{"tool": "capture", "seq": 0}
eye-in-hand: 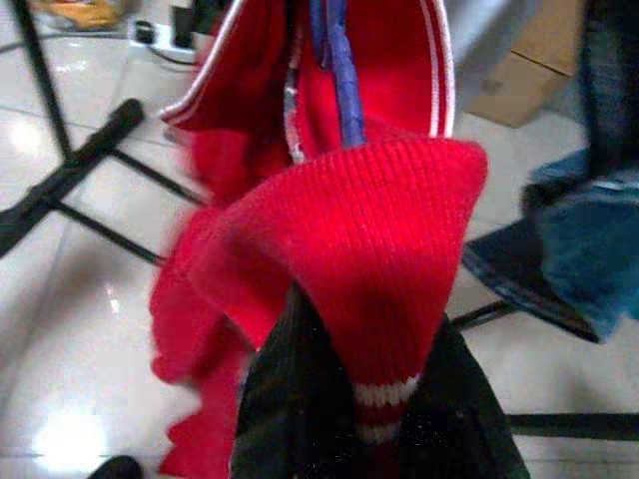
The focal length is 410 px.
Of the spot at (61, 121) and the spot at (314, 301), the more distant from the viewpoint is the spot at (61, 121).
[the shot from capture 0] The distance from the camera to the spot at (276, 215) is 6.5 cm.
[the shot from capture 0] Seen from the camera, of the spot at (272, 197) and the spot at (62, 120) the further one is the spot at (62, 120).
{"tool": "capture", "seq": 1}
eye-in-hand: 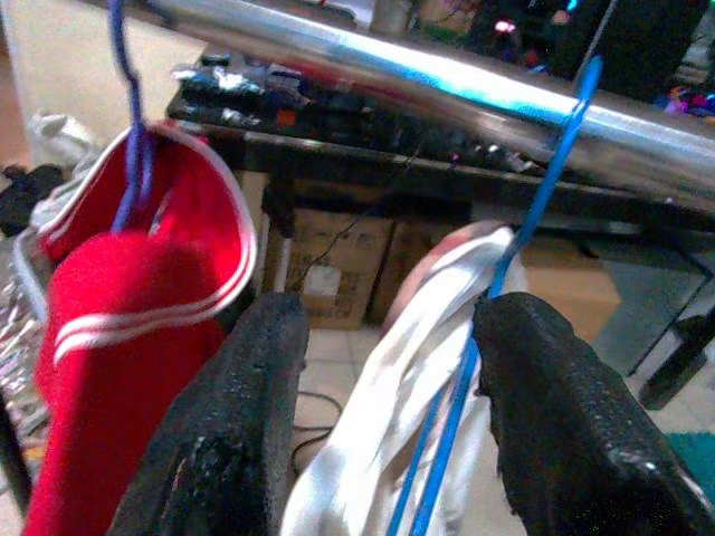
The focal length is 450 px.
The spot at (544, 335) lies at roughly 7.8 cm from the camera.
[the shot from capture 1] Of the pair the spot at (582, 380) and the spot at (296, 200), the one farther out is the spot at (296, 200).
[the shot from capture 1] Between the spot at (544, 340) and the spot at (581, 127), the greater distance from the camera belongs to the spot at (581, 127).
